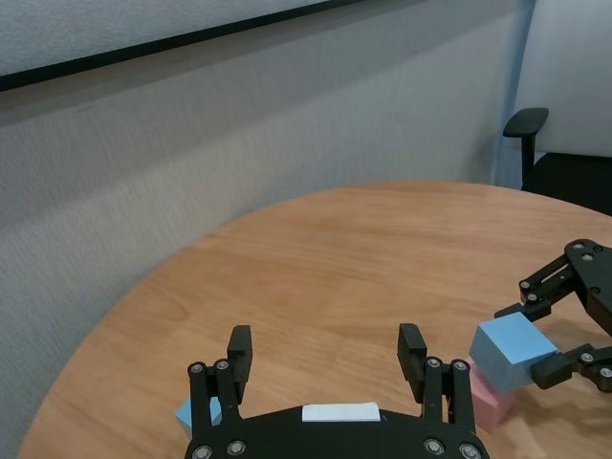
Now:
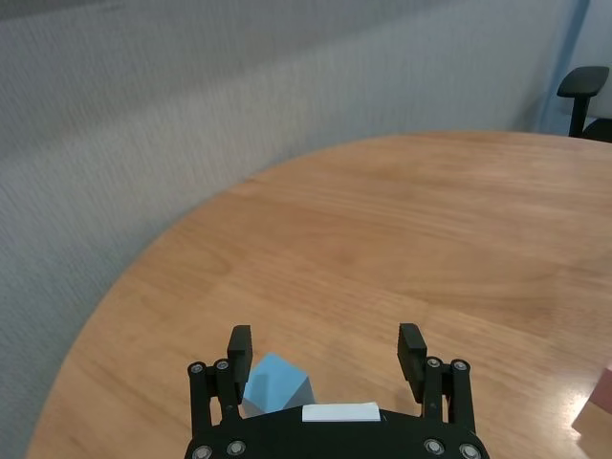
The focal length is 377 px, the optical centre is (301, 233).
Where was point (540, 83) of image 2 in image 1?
[491, 124]
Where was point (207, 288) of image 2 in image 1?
[167, 333]
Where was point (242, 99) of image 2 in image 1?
[201, 168]
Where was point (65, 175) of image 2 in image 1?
[47, 243]
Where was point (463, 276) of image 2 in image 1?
[374, 312]
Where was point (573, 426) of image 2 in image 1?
hidden
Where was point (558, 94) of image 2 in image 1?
[504, 134]
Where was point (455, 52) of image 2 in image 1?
[399, 107]
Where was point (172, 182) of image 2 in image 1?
[141, 241]
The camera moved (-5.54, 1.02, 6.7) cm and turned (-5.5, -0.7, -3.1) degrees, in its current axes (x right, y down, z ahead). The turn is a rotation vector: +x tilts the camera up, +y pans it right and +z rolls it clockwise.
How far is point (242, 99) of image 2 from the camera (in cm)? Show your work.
In image 1: (201, 168)
Lens distortion: small
Without the rotation = (201, 168) rotated by (5.5, 0.7, 3.1) degrees = (208, 125)
Parallax in x = 208 - 242 = -34 px
Pixels from centre = 208 - 301 = -93 px
Depth = (focal length * move right - pixels from centre * move ahead) / parallax = (377 * (-5.54) - (-93) * 6.7) / (-34) = (-2088.58 - (-623.1)) / (-34) = -1465.48 / (-34) = 43.1 cm
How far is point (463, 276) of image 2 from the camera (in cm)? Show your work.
In image 1: (374, 312)
Lens distortion: small
Without the rotation = (374, 312) rotated by (5.5, 0.7, 3.1) degrees = (374, 279)
Parallax in x = 374 - 463 = -89 px
Pixels from centre = 374 - 301 = 73 px
Depth = (focal length * move right - pixels from centre * move ahead) / parallax = (377 * (-5.54) - 73 * 6.7) / (-89) = (-2088.58 - 489.1) / (-89) = -2577.68 / (-89) = 29.0 cm
